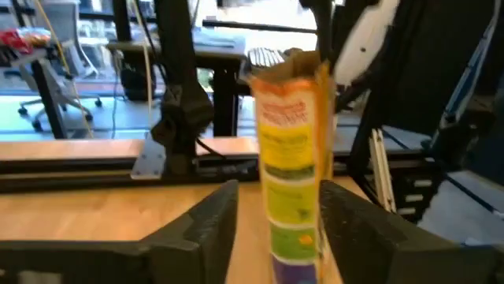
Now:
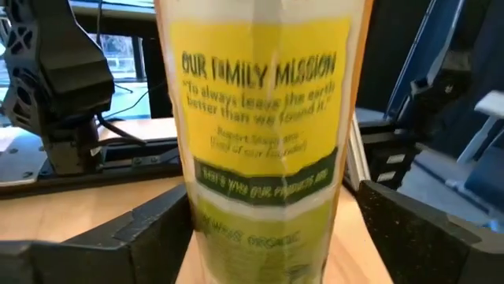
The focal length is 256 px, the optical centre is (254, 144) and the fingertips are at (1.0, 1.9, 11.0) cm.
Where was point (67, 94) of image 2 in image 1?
[191, 126]
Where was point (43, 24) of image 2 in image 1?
[184, 86]
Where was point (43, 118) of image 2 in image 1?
[174, 139]
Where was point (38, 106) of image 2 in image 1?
[174, 132]
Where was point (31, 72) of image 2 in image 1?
[176, 113]
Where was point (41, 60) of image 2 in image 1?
[181, 106]
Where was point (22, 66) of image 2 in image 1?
[171, 109]
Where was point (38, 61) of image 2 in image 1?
[180, 106]
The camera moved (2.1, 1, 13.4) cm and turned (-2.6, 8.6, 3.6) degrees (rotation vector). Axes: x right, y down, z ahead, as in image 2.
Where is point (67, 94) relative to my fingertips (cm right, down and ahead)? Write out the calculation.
Same point in image 1: (191, 126)
Lens distortion: small
Corrected for the turn = (191, 126) rotated by (2.6, -8.6, -3.6) degrees = (147, 119)
Parallax in x = 147 - 67 = 80 px
Pixels from centre = 147 - 254 = -107 px
Depth = (focal length * move right - pixels from centre * move ahead) / parallax = (256 * 2.1 - (-107) * 13.4) / 80 = (537.6 - (-1433.8)) / 80 = 1971.4 / 80 = 24.6 cm
Right of the camera ~ -18.2 cm
Down from the camera ~ -4.9 cm
From the fingertips = (right, down, depth) - fingertips = (-18.2, -4.9, 24.6) - (1.0, 1.9, 11.0) = (-19.2, -6.8, 13.6) cm
If I closed now, would that point be between the fingertips? no
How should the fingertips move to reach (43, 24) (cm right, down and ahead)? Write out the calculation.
Same point in image 1: (184, 86)
Lens distortion: small
Corrected for the turn = (184, 86) rotated by (2.6, -8.6, -3.6) degrees = (135, 76)
Parallax in x = 135 - 43 = 92 px
Pixels from centre = 135 - 254 = -119 px
Depth = (focal length * move right - pixels from centre * move ahead) / parallax = (256 * 2.1 - (-119) * 13.4) / 92 = (537.6 - (-1594.6)) / 92 = 2132.2 / 92 = 23.2 cm
Right of the camera ~ -19.4 cm
Down from the camera ~ -11.0 cm
From the fingertips = (right, down, depth) - fingertips = (-19.4, -11.0, 23.2) - (1.0, 1.9, 11.0) = (-20.4, -12.9, 12.2) cm
If I closed now, would that point be between the fingertips? no
